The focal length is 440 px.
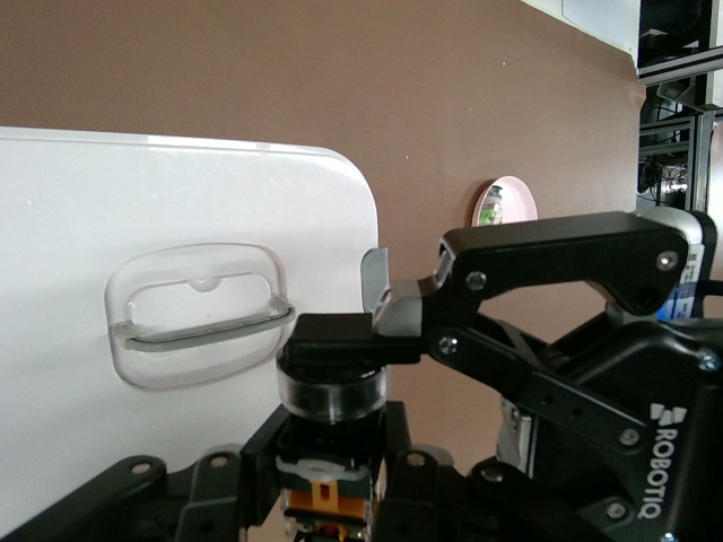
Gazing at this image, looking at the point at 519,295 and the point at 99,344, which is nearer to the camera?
the point at 99,344

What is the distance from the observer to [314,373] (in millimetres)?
107

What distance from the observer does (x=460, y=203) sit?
0.68m

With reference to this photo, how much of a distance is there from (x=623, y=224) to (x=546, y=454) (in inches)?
2.64

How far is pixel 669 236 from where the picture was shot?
101 millimetres

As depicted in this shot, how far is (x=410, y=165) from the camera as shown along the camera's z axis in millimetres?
613

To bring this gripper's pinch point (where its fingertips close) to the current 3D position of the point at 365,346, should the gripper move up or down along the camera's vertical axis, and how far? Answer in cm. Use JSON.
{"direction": "up", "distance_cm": 4.5}

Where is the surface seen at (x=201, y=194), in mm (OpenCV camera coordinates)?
(-110, -55, 294)

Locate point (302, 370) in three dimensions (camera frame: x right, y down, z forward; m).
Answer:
(-0.016, 0.024, 0.108)

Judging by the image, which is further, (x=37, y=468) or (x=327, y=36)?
(x=327, y=36)

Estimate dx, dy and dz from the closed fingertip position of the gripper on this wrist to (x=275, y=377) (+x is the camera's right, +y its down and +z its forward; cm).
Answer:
(-6.0, 1.7, 17.7)

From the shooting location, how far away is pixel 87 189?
0.25m

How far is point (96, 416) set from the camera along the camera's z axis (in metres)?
0.27

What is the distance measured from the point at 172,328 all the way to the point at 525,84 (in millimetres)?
733

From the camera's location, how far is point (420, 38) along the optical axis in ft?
1.99

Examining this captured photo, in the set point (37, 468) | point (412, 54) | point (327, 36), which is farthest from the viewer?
point (412, 54)

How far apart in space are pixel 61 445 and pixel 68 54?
31.3 centimetres

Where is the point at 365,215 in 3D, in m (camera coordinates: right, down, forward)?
(0.000, -0.053, 0.381)

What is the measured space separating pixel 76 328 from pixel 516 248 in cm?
25.8

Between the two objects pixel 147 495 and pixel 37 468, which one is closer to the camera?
pixel 147 495

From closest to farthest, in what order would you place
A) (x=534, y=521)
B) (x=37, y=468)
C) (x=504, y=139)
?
(x=534, y=521)
(x=37, y=468)
(x=504, y=139)

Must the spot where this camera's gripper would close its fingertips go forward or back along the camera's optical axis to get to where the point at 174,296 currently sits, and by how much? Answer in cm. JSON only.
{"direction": "forward", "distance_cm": 12.5}

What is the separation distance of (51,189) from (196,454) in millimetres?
194

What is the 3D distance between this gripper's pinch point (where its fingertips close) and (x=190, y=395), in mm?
177

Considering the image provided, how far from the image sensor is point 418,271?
63.7 centimetres

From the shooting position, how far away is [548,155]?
830 mm

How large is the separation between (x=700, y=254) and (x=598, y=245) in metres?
0.12
